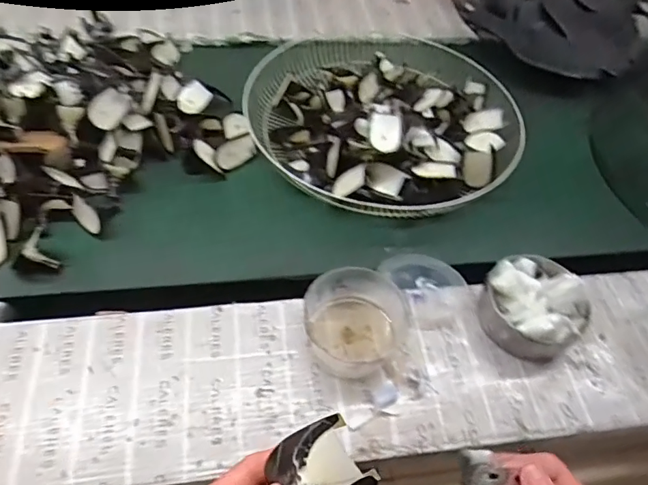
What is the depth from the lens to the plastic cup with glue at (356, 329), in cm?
56.4
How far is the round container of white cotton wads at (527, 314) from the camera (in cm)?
58.7
